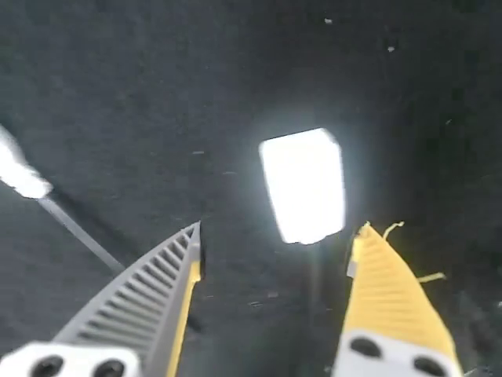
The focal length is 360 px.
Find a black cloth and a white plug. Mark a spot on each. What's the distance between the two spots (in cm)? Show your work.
Black cloth: at (158, 78), depth ≈ 14.5 cm
White plug: at (302, 184), depth ≈ 17.1 cm
Offset in the image plane ≈ 7.6 cm
Depth offset = 17.1 - 14.5 = 2.6 cm
Total distance = sqrt(offset in the image plane^2 + depth offset^2) = sqrt(7.6^2 + 2.6^2) = 8.0 cm
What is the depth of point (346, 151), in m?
0.165
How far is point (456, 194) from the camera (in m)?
0.180
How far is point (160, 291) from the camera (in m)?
0.094
